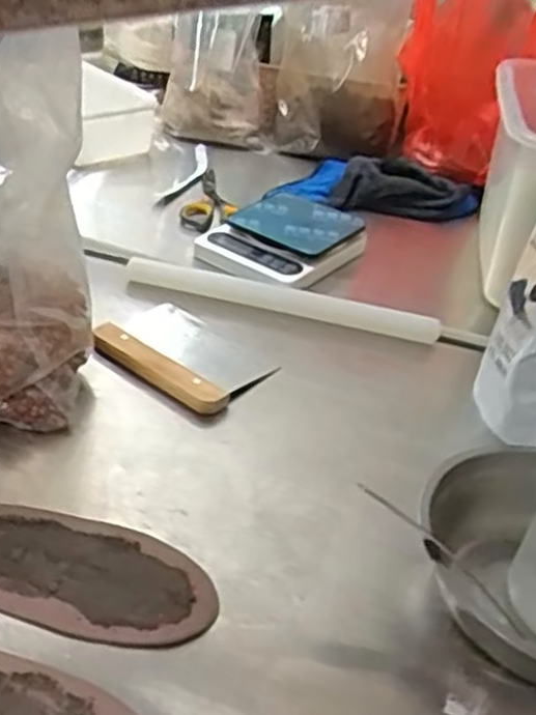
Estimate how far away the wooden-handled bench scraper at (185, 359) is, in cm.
71.6
